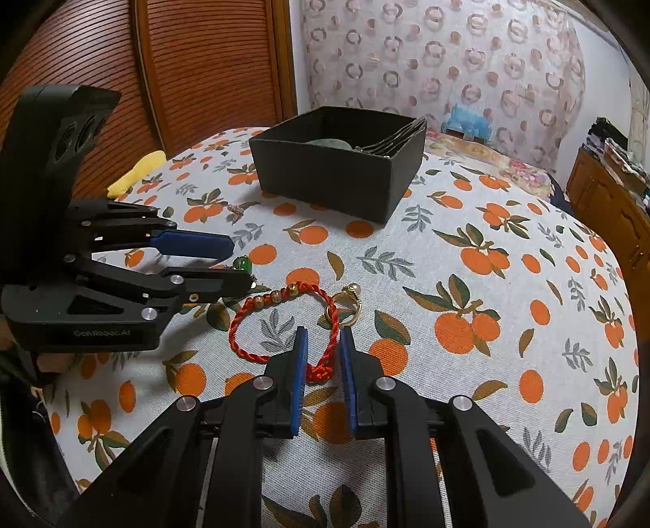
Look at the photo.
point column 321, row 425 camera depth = 10.3 centimetres.
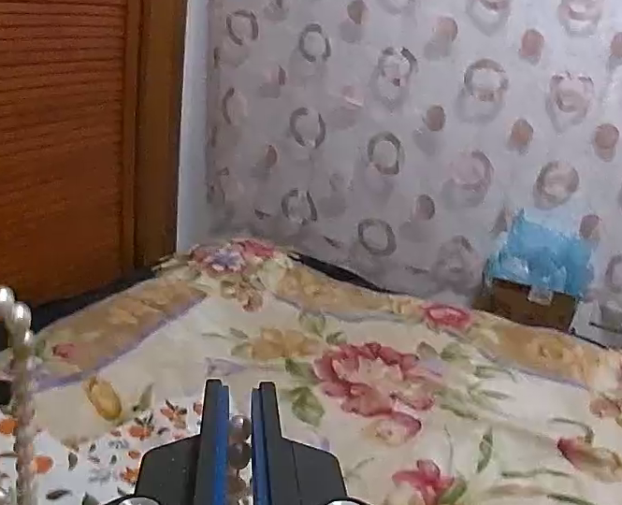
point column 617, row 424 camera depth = 104.2 centimetres.
